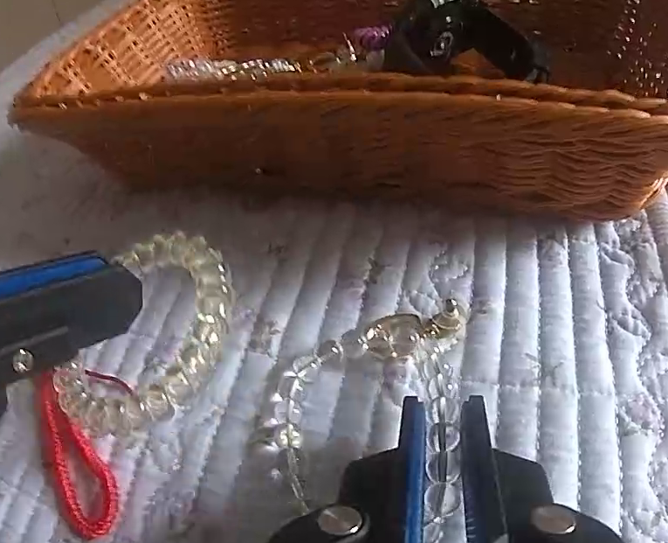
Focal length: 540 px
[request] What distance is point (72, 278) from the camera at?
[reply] 0.117 meters
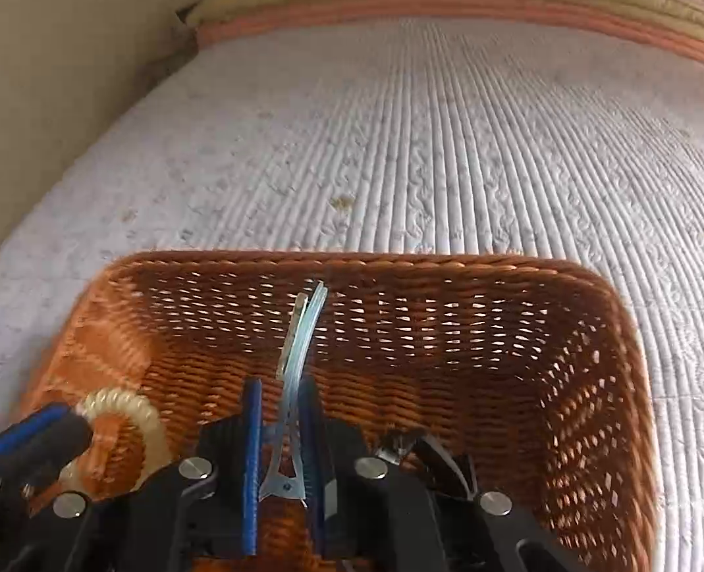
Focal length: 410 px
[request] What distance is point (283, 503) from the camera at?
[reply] 0.164 meters
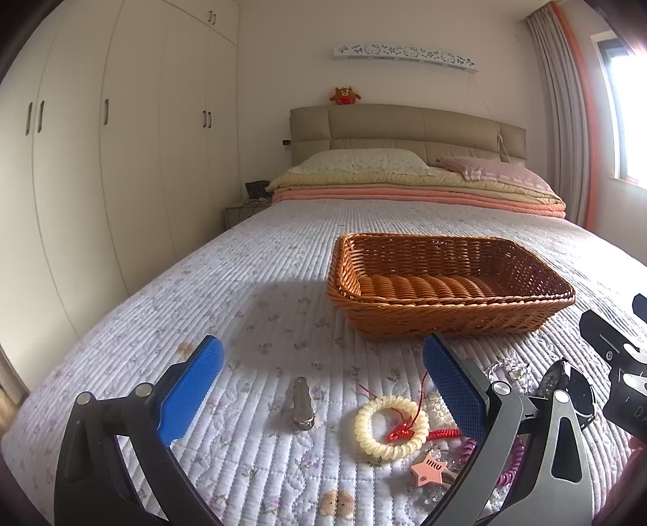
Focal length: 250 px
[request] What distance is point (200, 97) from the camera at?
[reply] 1.216 meters
